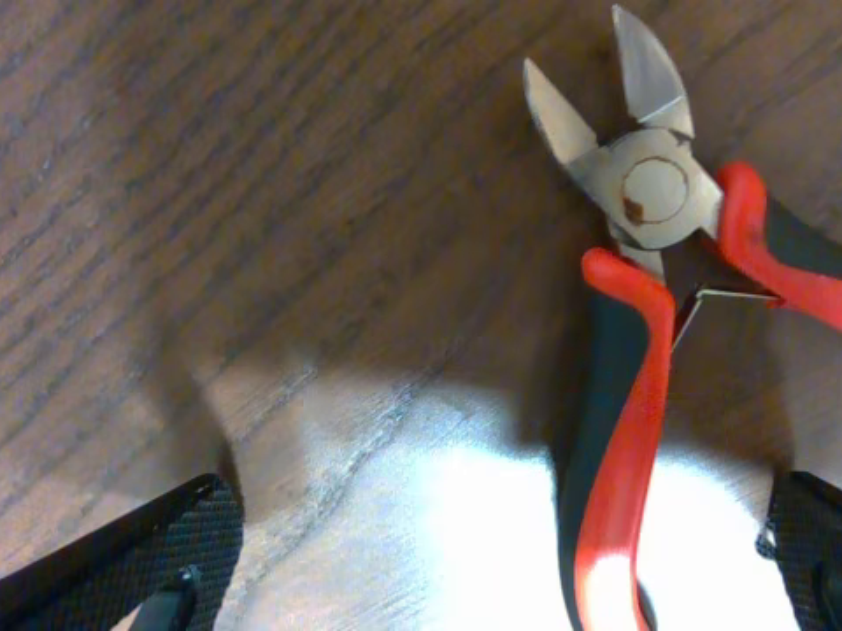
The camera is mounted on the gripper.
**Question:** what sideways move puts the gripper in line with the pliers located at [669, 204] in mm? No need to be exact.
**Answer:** 22 mm to the right

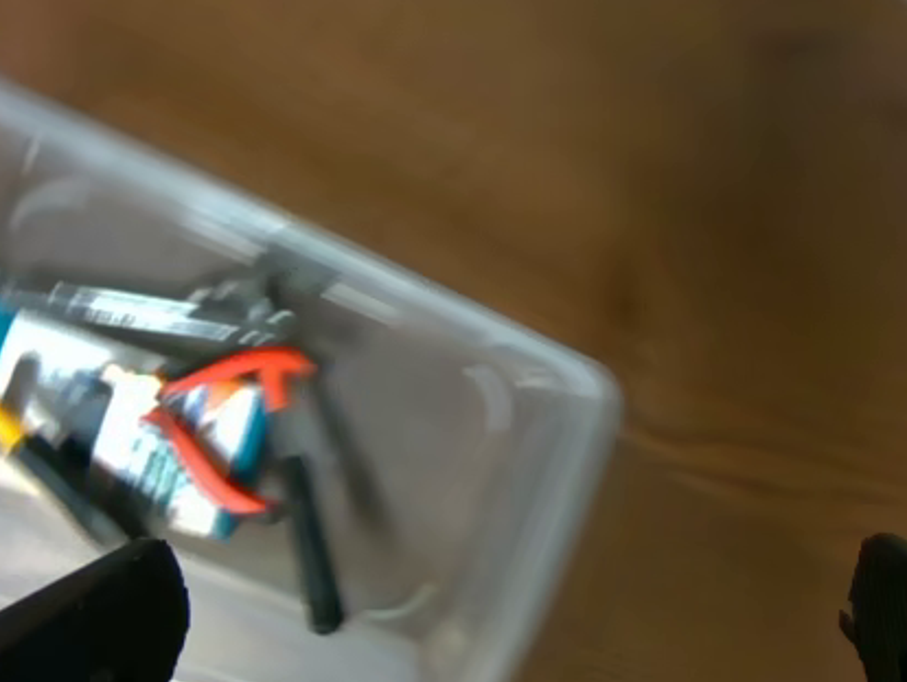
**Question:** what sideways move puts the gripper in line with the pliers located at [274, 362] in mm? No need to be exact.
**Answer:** 112 mm to the left

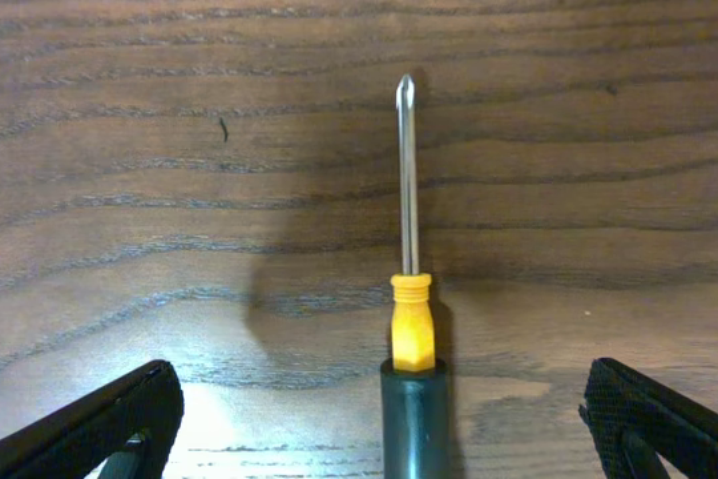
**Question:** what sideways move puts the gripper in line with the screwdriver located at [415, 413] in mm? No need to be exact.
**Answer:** 10 mm to the right

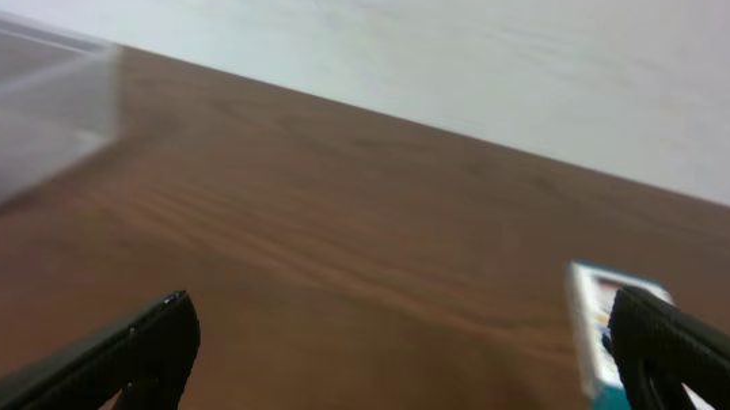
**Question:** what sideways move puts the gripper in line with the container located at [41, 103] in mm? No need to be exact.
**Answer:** 276 mm to the left

